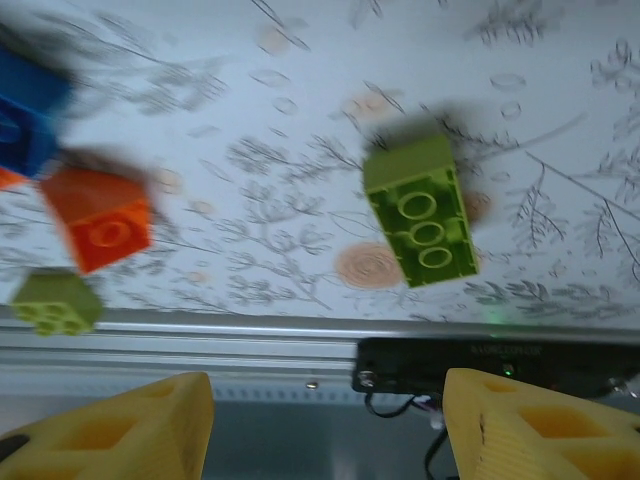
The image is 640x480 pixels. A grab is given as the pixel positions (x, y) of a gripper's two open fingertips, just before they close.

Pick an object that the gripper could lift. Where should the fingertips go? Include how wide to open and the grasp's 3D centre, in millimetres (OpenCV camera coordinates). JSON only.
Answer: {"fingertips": [[360, 224], [488, 187]], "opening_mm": 54, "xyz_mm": [41, -14, 163]}

